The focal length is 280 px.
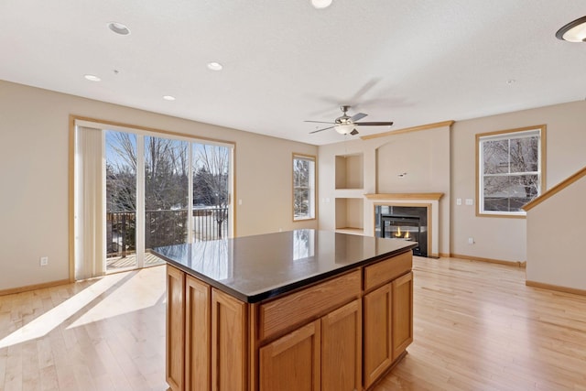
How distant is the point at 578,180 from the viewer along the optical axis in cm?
351

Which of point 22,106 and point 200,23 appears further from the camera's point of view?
point 22,106

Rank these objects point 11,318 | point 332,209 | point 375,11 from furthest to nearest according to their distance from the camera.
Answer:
point 332,209 → point 11,318 → point 375,11

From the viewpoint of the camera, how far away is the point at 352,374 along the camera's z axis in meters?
1.57

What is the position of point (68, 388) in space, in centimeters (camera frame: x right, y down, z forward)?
(-148, 127, 182)

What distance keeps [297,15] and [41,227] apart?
421cm

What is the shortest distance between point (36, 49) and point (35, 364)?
2871mm

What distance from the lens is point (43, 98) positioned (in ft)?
12.3

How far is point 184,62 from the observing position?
9.84 feet

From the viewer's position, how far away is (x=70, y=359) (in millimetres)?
2135

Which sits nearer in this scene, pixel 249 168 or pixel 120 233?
pixel 120 233

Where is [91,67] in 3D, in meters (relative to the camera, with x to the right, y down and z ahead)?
(-2.26, -1.44, 3.10)

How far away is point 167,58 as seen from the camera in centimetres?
290

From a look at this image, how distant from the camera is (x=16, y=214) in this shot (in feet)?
11.8

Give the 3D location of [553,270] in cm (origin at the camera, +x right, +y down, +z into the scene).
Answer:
(343, 99, 364)

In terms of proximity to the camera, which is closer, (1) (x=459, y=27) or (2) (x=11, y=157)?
(1) (x=459, y=27)

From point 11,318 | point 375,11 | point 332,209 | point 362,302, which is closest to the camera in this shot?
point 362,302

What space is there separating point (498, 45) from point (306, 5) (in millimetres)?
1937

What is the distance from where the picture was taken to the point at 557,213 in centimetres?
364

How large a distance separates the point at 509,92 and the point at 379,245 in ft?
11.5

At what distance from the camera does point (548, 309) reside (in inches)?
118

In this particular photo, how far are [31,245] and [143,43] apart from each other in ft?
10.3

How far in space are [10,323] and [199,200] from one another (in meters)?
3.11
